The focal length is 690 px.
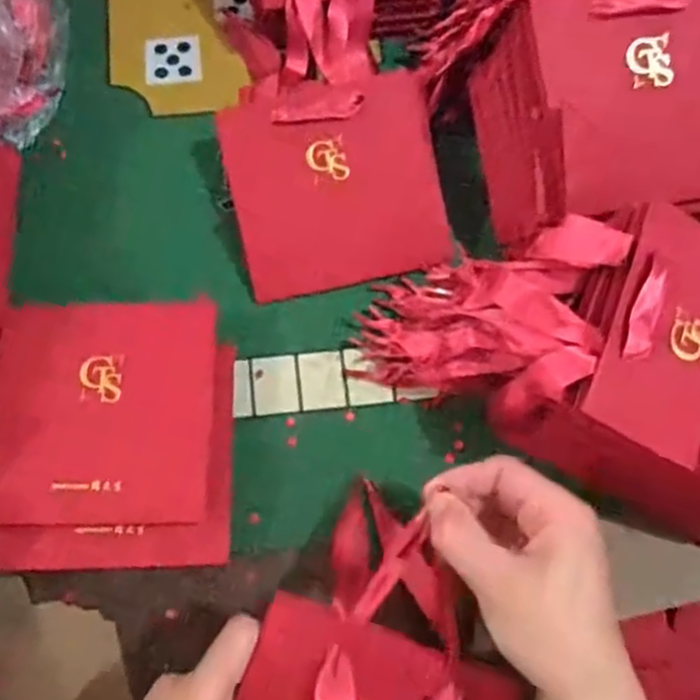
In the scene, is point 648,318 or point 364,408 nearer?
point 648,318

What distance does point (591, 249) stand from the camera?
0.41 meters

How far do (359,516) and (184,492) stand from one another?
0.345 ft

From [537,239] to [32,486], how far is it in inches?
13.59

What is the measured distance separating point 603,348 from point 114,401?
28.3 cm

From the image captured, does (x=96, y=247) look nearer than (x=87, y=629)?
No

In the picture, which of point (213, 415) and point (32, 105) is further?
point (32, 105)

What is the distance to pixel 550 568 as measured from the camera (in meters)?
0.32

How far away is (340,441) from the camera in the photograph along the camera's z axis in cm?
44.9

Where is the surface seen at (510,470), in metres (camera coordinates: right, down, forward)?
(0.079, 0.060, 0.353)

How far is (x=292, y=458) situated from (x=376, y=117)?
0.24m

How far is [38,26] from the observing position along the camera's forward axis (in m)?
0.49

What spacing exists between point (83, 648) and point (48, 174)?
33.6cm

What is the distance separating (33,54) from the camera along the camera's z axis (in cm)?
49.1

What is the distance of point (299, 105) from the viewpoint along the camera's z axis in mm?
481

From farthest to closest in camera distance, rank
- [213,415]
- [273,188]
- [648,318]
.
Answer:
[273,188]
[213,415]
[648,318]

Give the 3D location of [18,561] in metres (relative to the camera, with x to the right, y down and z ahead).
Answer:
(-0.197, 0.126, 0.401)

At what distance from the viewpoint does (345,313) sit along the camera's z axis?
0.48 metres

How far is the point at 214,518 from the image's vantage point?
410mm

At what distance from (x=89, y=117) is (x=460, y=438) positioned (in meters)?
0.36

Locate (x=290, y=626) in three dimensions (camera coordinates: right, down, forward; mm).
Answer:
(-29, 135, 340)

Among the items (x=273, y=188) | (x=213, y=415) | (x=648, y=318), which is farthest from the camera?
(x=273, y=188)

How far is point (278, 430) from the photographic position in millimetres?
449
